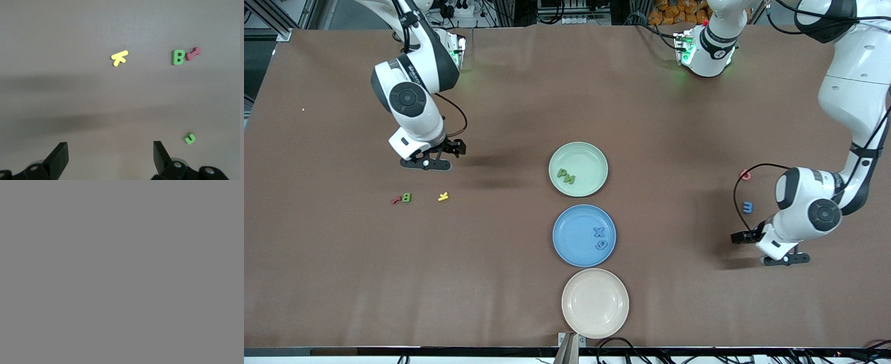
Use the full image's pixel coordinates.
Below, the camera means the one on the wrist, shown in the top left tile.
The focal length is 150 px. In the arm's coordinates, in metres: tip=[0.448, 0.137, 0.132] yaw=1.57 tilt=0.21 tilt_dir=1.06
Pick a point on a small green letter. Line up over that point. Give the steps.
Small green letter: pixel (190, 138)
Going straight down, the gripper lands at: (102, 105)
Error right in the picture ≈ 0.216 m
Error up in the picture ≈ -0.105 m
Picture right, in the arm's axes = (cos(yaw), sin(yaw)) = (cos(1.57), sin(1.57)) = (0.001, 1.000)
Picture up, in the arm's axes = (-sin(yaw), cos(yaw)) = (-1.000, 0.001)
Move = error right × picture right + error up × picture up = 0.216 × (0.001, 1.000) + (-0.105) × (-1.000, 0.001) = (0.105, 0.216) m
Target = tip + move = (0.448, 0.137) + (0.105, 0.216) = (0.553, 0.353) m
Distance to move = √(0.105² + 0.216²) = 0.240 m
Lined up already (within 0.02 m)? 0.240 ≥ 0.02, so no
